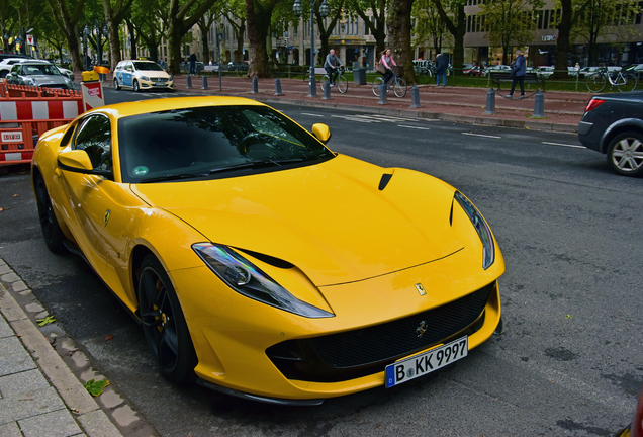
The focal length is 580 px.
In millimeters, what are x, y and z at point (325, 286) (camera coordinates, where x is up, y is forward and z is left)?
(-307, 2598, -16)

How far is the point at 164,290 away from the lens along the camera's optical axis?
2961mm

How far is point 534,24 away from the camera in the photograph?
67375 mm

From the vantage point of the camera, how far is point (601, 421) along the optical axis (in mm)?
2686

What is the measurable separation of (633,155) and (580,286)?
4919 mm

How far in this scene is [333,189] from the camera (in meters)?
3.51

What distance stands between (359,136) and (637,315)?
9694 millimetres

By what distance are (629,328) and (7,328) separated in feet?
12.8

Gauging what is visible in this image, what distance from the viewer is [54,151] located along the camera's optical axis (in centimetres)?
502

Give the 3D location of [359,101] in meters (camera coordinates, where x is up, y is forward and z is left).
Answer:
(4.36, 21.56, -1.41)

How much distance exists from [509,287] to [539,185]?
3.92m

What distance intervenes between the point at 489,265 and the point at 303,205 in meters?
1.05

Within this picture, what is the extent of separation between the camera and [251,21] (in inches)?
1414

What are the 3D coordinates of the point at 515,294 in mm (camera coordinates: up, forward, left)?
(-550, 4164, -1395)

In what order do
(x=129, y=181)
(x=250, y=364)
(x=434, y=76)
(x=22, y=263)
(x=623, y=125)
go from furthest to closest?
1. (x=434, y=76)
2. (x=623, y=125)
3. (x=22, y=263)
4. (x=129, y=181)
5. (x=250, y=364)

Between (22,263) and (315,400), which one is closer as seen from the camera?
(315,400)

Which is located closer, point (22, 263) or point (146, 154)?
point (146, 154)

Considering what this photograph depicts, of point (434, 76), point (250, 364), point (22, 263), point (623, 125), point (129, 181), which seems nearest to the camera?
point (250, 364)

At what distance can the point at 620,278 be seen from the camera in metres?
4.43

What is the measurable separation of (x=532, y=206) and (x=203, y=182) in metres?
4.43

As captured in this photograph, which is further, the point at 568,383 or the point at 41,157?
the point at 41,157

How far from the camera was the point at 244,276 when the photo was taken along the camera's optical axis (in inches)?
103

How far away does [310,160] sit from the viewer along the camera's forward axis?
4.07m
